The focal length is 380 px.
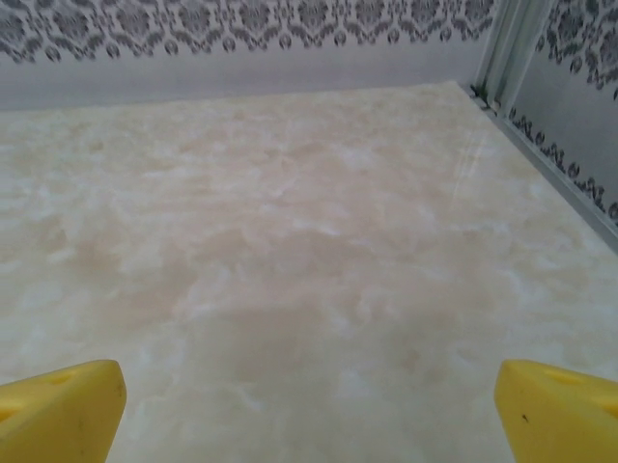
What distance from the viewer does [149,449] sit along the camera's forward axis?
16.3 cm

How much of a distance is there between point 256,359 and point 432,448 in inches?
3.58

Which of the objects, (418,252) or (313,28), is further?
(313,28)

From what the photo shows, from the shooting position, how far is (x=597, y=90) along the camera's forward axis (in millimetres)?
322

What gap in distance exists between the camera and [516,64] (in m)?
0.407

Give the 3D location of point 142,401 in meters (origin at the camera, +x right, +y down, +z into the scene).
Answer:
(-0.079, 0.078, 0.177)

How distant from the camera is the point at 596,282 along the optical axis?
0.232m

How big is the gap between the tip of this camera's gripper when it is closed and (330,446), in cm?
9.2

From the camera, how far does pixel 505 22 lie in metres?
0.401

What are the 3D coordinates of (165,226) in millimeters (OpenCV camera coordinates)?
(-98, -6, 259)

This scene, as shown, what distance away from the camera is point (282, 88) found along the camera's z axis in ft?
1.405

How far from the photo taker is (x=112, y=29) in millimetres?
368

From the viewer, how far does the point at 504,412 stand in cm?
9.1

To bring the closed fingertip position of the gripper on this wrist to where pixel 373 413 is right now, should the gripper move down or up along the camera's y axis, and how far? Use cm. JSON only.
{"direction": "down", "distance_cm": 4.7}

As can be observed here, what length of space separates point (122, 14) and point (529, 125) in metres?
0.426

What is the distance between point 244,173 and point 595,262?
0.253m

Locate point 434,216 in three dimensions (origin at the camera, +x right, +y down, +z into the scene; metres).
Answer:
(0.089, -0.014, 0.271)

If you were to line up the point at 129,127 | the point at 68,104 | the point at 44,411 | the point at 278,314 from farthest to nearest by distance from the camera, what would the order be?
the point at 68,104
the point at 129,127
the point at 278,314
the point at 44,411

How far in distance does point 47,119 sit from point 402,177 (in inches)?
13.14

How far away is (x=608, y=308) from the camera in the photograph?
0.717ft

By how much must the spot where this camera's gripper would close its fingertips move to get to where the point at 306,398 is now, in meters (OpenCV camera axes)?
(-0.002, 0.042, 0.086)

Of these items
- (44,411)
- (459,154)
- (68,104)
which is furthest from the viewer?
(68,104)

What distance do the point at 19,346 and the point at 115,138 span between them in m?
0.204

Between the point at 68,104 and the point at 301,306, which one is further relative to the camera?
the point at 68,104

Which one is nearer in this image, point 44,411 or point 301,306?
point 44,411

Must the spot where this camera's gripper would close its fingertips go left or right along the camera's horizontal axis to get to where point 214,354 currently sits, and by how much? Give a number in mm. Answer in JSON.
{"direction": "left", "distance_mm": 49}

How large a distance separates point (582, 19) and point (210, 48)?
1.143ft
